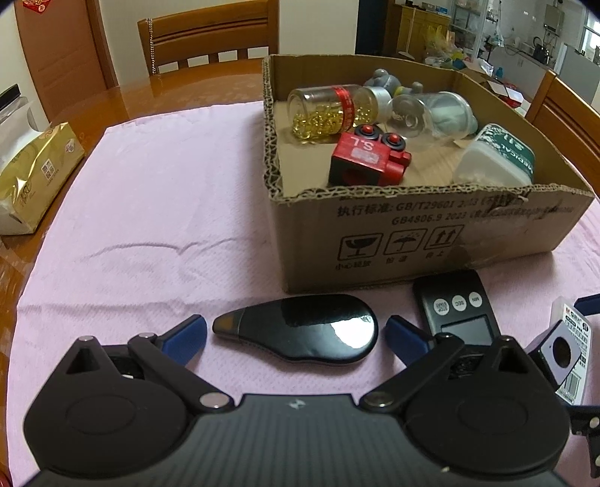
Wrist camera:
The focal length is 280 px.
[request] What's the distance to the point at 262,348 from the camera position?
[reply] 0.133 m
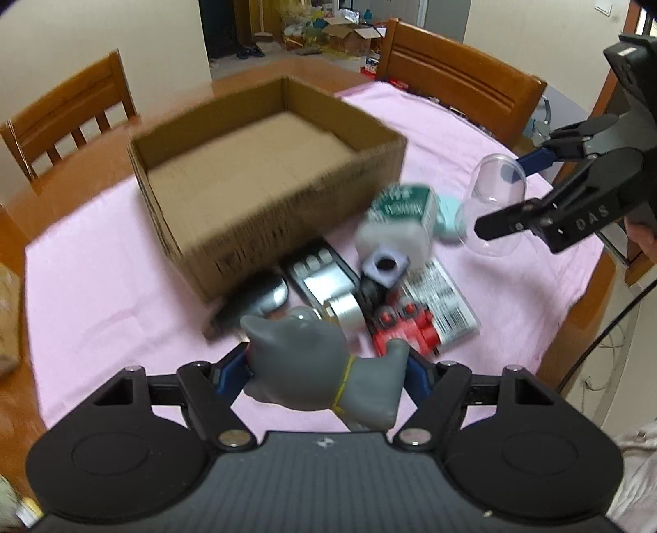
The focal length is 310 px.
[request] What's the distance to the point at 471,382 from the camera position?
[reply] 0.086 m
